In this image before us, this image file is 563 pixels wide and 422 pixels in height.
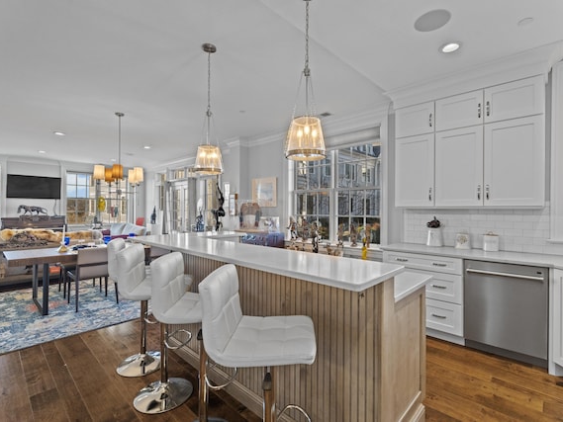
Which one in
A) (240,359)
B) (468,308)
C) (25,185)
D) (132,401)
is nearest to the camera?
(240,359)

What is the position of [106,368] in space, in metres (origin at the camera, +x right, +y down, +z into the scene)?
(-1.47, 1.33, 2.54)

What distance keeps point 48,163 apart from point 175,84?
786 cm

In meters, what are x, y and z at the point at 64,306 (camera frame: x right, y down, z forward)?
(-2.94, 1.31, 4.13)

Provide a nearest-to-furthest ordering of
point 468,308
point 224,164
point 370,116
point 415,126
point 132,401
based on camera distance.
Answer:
point 132,401 < point 468,308 < point 415,126 < point 370,116 < point 224,164

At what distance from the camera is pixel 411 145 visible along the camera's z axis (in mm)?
3390

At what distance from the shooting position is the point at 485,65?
273 centimetres

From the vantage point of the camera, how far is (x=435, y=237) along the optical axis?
3.31m

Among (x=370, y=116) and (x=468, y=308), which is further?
(x=370, y=116)

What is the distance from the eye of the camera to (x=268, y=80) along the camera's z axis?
3370 mm

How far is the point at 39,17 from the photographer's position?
2.37 metres

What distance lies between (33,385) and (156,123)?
13.2 ft

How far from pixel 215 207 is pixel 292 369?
558cm

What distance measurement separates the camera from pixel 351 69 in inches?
121

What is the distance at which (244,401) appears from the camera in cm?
202

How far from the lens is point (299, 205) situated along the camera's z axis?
17.5 feet

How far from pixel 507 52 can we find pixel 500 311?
2.31 metres

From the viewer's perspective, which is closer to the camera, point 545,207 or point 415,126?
point 545,207

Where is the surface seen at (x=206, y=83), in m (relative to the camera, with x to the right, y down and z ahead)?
(-0.88, -1.50, 3.49)

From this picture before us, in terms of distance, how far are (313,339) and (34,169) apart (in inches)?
416

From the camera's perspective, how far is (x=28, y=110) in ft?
15.1

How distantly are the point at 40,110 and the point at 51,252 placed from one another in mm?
2181

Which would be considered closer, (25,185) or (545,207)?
(545,207)
